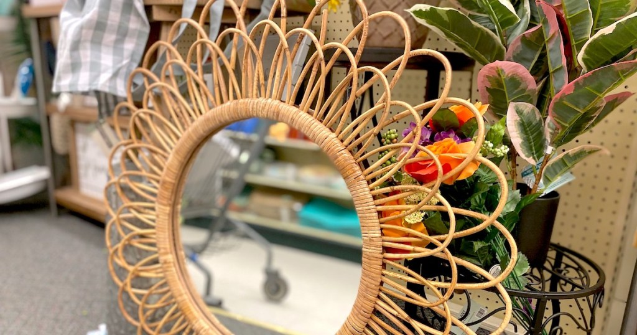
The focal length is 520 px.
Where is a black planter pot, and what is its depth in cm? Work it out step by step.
Pixel: (537, 228)
Opposite edges: (529, 263), (546, 195)
Apparent size = sqrt((546 - 529)^2 + (263 - 195)^2) = 70 px
Actual size ≈ 12.9 cm
Depth = focal length * actual size / apparent size = 520 * 12.9 / 70 = 95.8 cm
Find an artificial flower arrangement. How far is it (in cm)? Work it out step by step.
Pixel: (455, 186)
Opposite edges: (435, 113), (474, 263)
Apparent size = sqrt((474 - 435)^2 + (263 - 113)^2) = 155 px
Actual size ≈ 26.2 cm
Depth = focal length * actual size / apparent size = 520 * 26.2 / 155 = 87.9 cm
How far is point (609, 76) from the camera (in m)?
0.821
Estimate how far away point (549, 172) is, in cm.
93.5
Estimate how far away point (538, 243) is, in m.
0.953
